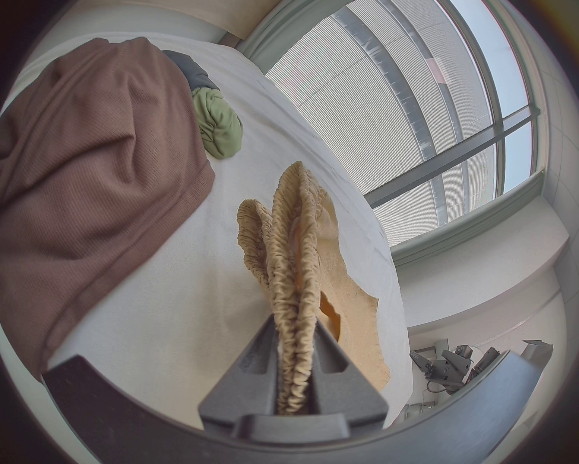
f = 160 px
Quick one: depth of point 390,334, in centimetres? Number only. 45
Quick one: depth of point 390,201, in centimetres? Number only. 129
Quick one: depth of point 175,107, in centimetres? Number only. 13
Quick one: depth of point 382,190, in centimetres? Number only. 130
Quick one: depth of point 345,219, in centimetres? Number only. 52
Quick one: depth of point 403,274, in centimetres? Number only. 166
